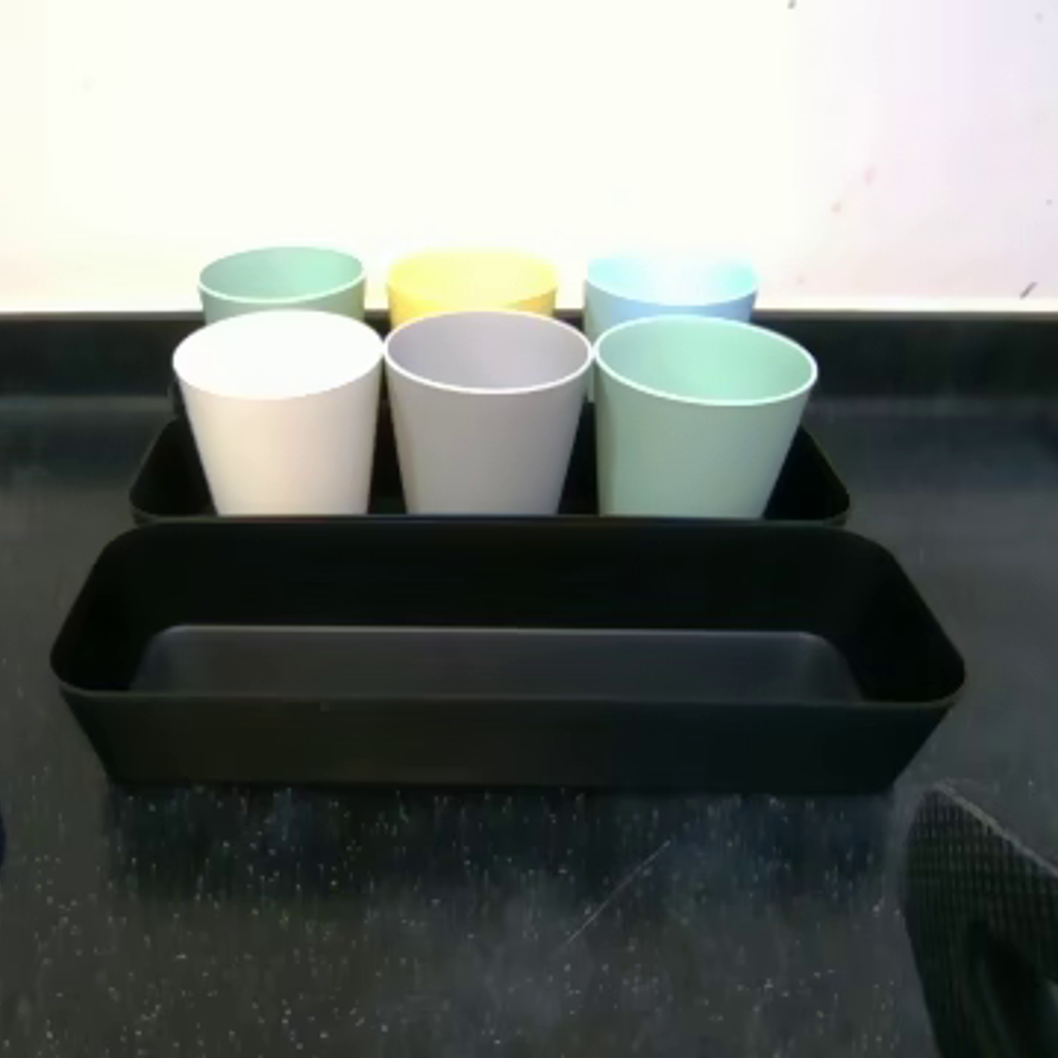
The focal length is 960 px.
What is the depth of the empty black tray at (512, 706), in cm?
28.0
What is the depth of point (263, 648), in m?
0.342
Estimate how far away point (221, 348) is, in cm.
36.5
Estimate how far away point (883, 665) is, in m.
0.309
